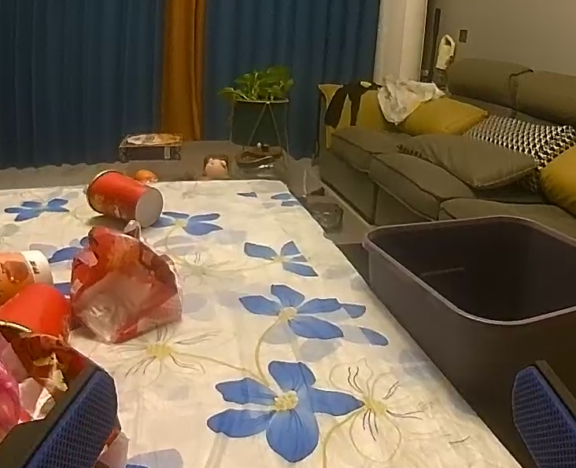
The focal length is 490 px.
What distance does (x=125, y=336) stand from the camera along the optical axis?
1.295ft

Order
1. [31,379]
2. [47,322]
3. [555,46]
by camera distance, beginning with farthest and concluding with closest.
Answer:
1. [555,46]
2. [47,322]
3. [31,379]

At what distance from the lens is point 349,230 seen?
1325 mm

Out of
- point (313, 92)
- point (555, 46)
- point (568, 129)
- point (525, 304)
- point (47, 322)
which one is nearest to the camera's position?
point (47, 322)

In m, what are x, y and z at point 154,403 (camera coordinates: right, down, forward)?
(-0.097, 0.121, 0.326)

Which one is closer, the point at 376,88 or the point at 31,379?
the point at 31,379

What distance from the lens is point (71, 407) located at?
0.089 metres

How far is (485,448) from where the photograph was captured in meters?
0.293

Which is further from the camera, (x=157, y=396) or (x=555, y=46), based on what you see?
(x=555, y=46)

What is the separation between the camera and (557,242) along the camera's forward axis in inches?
19.89

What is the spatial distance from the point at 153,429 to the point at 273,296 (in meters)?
0.211

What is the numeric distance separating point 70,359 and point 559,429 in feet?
0.780

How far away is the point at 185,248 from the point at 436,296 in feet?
1.043

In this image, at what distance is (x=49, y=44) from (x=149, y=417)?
345.8 cm

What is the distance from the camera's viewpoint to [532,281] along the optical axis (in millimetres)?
545

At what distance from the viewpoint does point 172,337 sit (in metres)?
0.405

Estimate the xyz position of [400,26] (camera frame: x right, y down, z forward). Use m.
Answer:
(0.810, -1.528, 3.284)

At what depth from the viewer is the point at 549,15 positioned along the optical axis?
2.288m

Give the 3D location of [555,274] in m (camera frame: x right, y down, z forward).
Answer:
(0.312, 0.048, 0.508)

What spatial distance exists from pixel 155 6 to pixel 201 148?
166.5cm

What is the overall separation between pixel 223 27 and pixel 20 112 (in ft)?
5.278

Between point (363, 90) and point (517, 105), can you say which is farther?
point (363, 90)

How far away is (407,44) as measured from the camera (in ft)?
10.864
